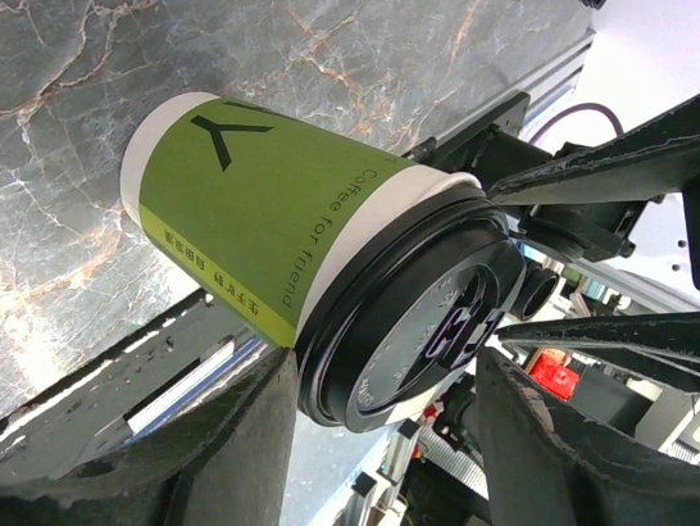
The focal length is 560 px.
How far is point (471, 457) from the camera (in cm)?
423.3
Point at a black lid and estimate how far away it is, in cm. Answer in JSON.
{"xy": [410, 309], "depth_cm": 14.8}
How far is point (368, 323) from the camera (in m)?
0.143
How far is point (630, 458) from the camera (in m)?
0.074
